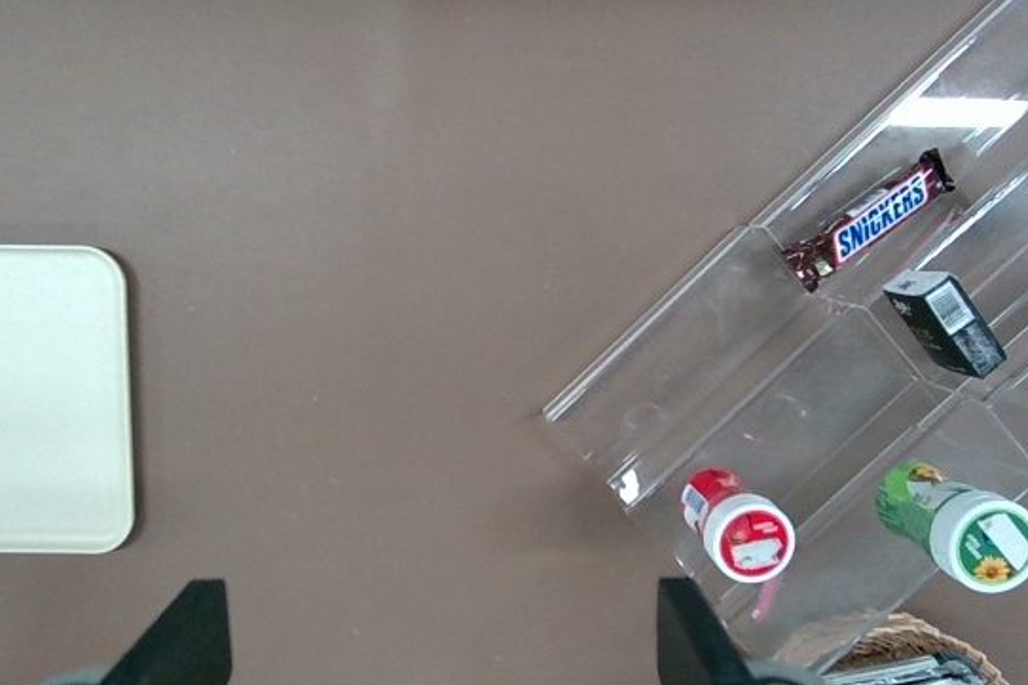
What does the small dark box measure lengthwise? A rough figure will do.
8 centimeters
